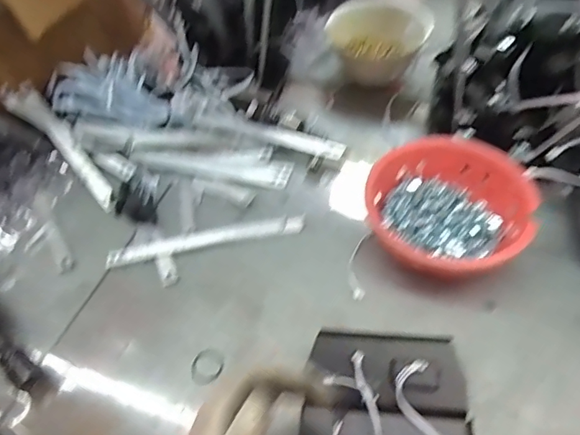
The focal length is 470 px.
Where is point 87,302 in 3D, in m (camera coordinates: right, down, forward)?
(-0.239, 0.101, 0.546)

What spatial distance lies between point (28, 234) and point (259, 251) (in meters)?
0.311

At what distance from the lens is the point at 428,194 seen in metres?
0.566

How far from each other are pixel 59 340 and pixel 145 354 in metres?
0.105

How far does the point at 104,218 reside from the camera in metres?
0.612

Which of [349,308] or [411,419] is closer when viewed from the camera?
[411,419]

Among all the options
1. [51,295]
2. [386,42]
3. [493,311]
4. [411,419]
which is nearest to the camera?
[411,419]

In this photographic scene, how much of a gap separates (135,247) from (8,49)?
16.51 inches

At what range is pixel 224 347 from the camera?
1.632 feet

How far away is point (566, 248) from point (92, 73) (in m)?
0.662

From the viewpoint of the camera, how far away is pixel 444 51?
0.670 meters

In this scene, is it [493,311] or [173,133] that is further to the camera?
[173,133]

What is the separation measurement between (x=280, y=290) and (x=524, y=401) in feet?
0.870

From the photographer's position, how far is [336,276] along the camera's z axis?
0.532 metres

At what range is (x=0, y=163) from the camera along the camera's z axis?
66.1 centimetres

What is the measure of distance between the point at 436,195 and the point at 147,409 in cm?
40.0

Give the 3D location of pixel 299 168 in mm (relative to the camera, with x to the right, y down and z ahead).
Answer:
(13, -67, 648)

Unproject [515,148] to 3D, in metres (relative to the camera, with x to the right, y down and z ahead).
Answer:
(0.286, -0.088, 0.605)

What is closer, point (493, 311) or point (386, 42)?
point (493, 311)

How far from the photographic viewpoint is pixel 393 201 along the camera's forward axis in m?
0.558

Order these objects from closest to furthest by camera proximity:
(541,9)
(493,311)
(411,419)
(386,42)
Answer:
(411,419) → (493,311) → (541,9) → (386,42)

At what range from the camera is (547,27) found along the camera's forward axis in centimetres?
60.3

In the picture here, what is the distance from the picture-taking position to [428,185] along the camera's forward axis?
57.1 cm
